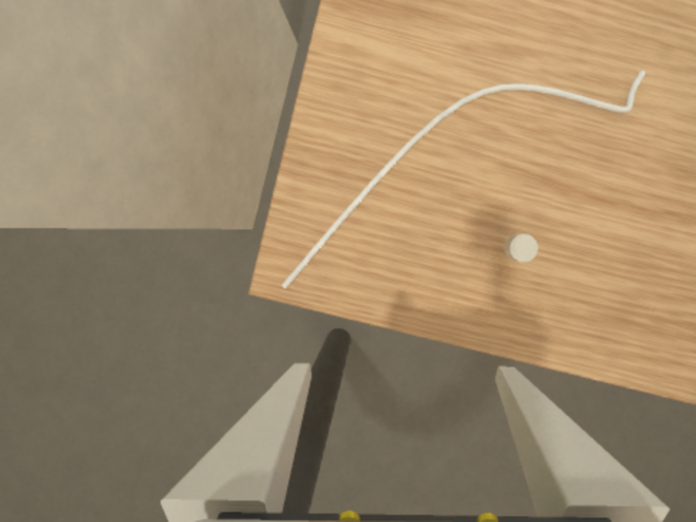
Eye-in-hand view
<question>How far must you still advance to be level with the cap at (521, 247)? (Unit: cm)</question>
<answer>19.9 cm.</answer>
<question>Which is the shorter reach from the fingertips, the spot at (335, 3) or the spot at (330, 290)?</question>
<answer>The spot at (330, 290).</answer>
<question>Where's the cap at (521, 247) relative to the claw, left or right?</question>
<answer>Right.</answer>
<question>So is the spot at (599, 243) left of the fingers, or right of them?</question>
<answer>Right.</answer>
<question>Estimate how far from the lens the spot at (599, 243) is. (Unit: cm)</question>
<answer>36.1 cm.</answer>
